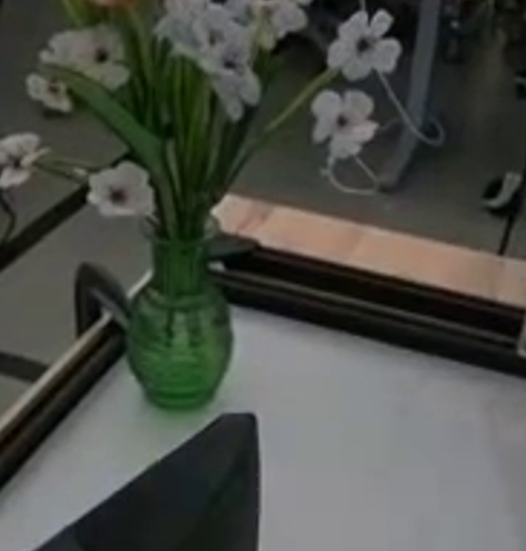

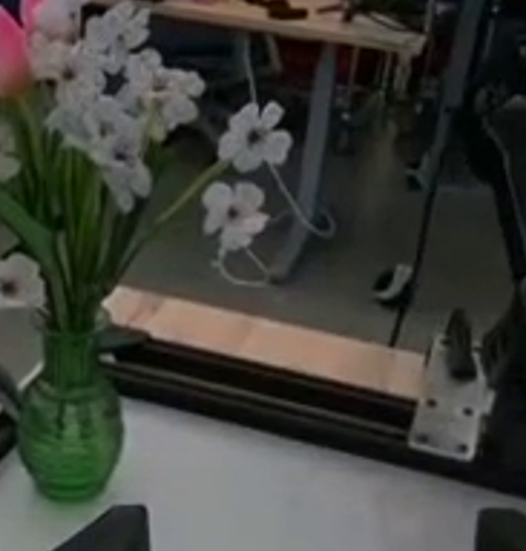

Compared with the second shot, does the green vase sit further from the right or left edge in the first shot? left
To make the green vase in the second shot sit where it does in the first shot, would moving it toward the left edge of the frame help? no
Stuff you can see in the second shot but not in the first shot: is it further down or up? up
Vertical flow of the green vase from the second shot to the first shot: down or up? up
